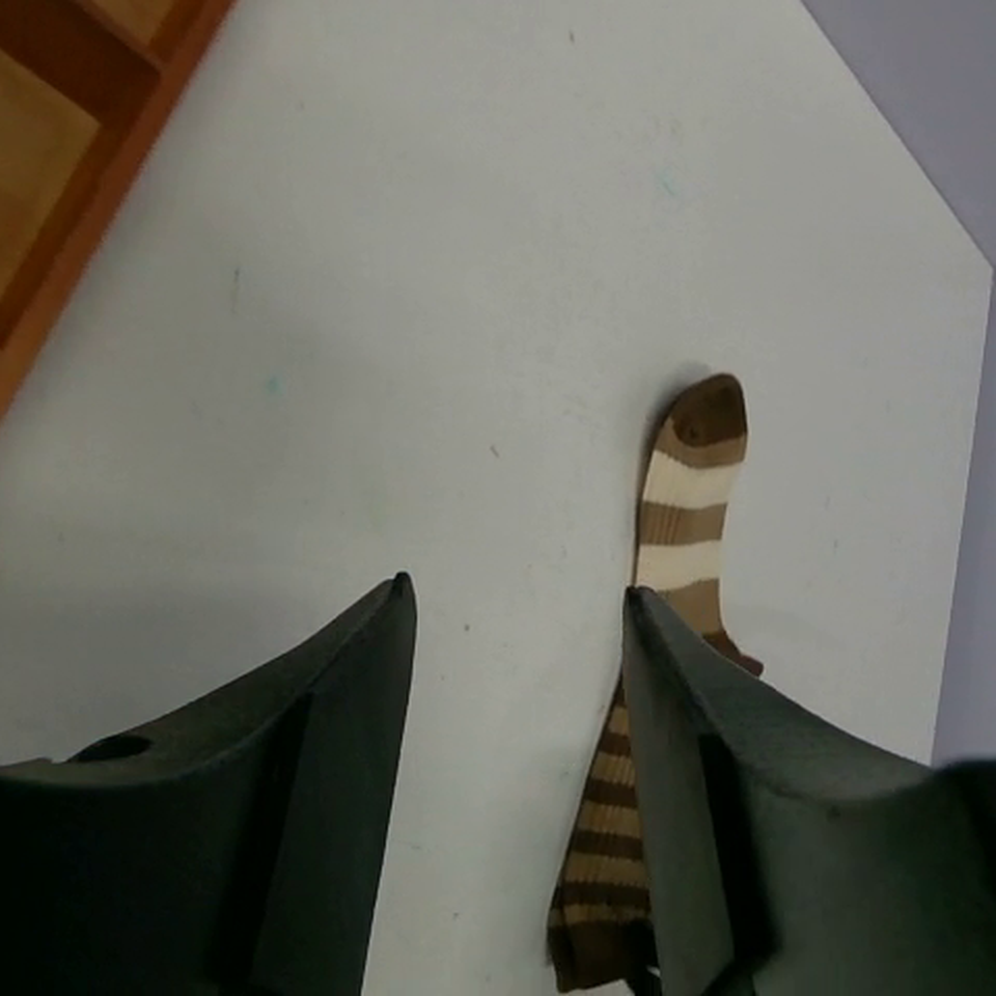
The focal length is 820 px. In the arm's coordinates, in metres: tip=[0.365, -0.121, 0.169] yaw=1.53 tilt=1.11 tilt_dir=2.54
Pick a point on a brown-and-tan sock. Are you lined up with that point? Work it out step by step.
Brown-and-tan sock: at (600, 938)
Going straight down, the gripper lands at: (176, 548)
Gap right in the image ≈ 0.203 m
Gap up in the image ≈ -0.204 m
Image right, in the arm's axes = (cos(yaw), sin(yaw)) = (cos(1.53), sin(1.53)) = (0.041, 0.999)
Image up, in the arm's axes = (-sin(yaw), cos(yaw)) = (-0.999, 0.041)
Move = gap right * image right + gap up * image up = 0.203 * (0.041, 0.999) + (-0.204) * (-0.999, 0.041) = (0.212, 0.194) m
Target = tip + move = (0.365, -0.121) + (0.212, 0.194) = (0.577, 0.073) m
Distance to move = sqrt(0.212^2 + 0.194^2) = 0.287 m
Lined up (within 0.02 m)? 0.287 >= 0.02, so no
